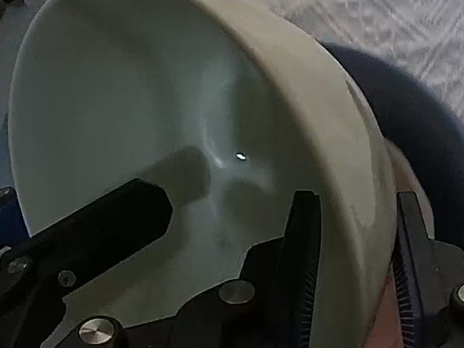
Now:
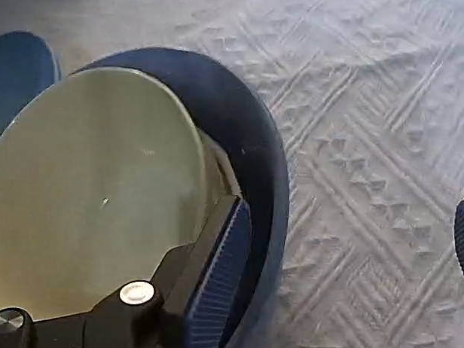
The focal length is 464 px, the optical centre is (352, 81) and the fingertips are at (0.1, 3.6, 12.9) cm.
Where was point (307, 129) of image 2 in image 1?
[461, 107]
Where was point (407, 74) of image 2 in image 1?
out of view
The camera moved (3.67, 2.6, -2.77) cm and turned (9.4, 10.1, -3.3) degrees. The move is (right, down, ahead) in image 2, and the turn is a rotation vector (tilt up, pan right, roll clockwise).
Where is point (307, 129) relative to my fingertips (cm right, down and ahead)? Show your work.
Same point in image 1: (461, 107)
Lens distortion: small
Without the rotation = (461, 107) rotated by (-9.4, -10.1, 3.3) degrees = (375, 187)
Disparity in x = 375 - 307 = 68 px
Pixels from centre = 375 - 352 = 23 px
Depth = (focal length * move right - pixels from centre * move ahead) / disparity = (464 * 3.67 - 23 * (-2.77)) / 68 = (1702.88 - (-63.71)) / 68 = 1766.59 / 68 = 26.0 cm
Right of the camera = (x - centre x) * depth / focal length = (307 - 352) * 26.0 / 464 = -2.5 cm
Down from the camera = (y - centre y) * depth / focal length = (129 - 81) * 26.0 / 464 = 2.7 cm
Offset = (right, down, depth) - fingertips = (-2.5, 2.7, 26.0) - (0.1, 3.6, 12.9) = (-2.6, -0.9, 13.1) cm
Is that point where the fingertips would close? no
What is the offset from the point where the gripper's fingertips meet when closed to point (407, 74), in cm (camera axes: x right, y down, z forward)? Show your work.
Same point in image 1: out of view, so can't triangulate
Depth by eye ~ 26.5 cm
Right of the camera = (x - centre x) * depth / focal length = (407 - 352) * 26.5 / 464 = 3.1 cm
Down from the camera = (y - centre y) * depth / focal length = (74 - 81) * 26.5 / 464 = -0.4 cm
Offset = (right, down, depth) - fingertips = (3.1, -0.4, 26.5) - (0.1, 3.6, 12.9) = (3.0, -4.0, 13.6) cm
Is that point where the fingertips would close? no
